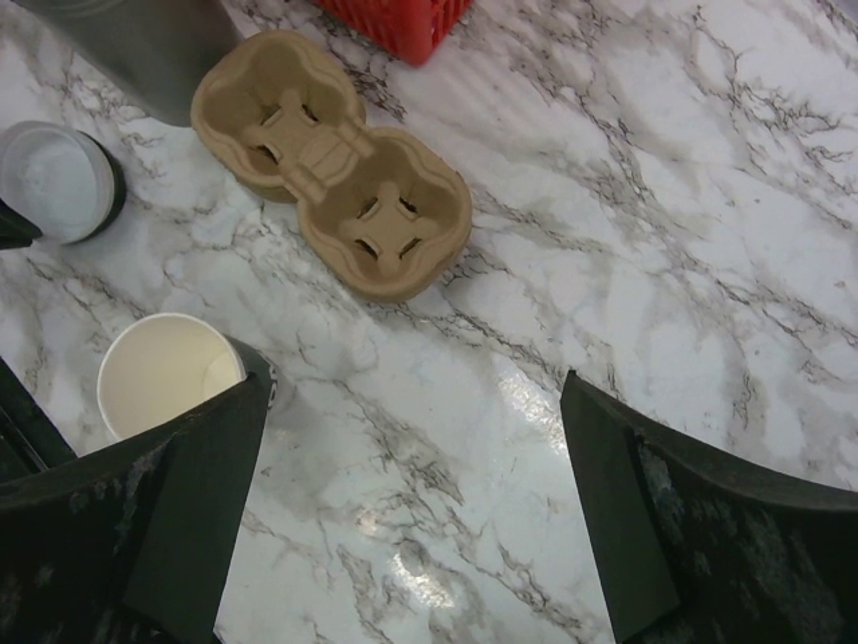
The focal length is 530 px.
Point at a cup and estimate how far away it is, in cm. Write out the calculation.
Pixel: (170, 361)
Edges: (97, 385), (257, 352)
Size in the image = √((257 − 97)² + (385 − 352)²) = 163 px
Real size ≈ 10.4 cm
Depth = focal length × real size / size in the image = 530 × 10.4 / 163 = 33.8 cm
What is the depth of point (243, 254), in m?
0.429
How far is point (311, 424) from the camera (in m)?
0.411
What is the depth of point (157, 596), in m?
0.092
